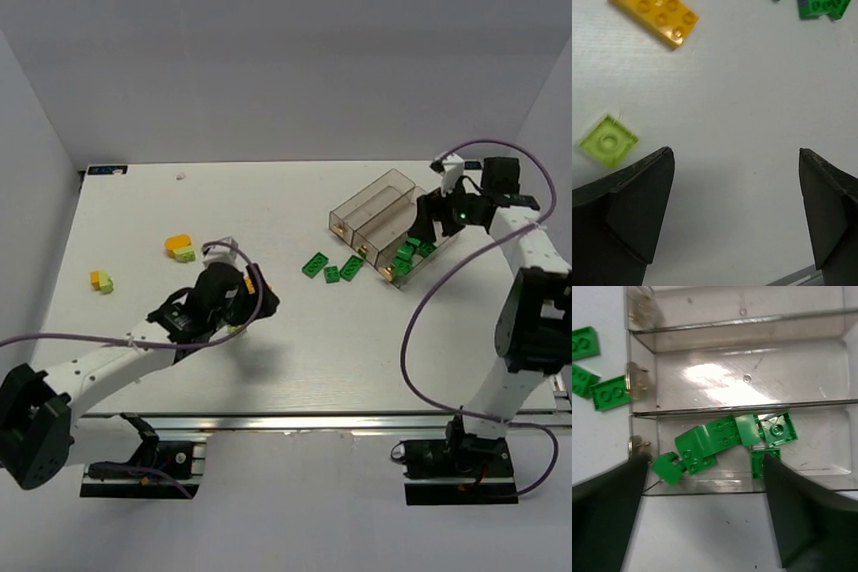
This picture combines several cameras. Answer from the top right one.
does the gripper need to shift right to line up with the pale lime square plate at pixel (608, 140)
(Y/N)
N
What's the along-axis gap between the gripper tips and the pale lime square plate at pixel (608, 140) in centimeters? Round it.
4 centimetres from the fingertips.
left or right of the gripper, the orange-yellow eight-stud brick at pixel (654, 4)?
Going by the photo, left.
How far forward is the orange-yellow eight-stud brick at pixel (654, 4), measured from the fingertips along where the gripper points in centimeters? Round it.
12 centimetres more.
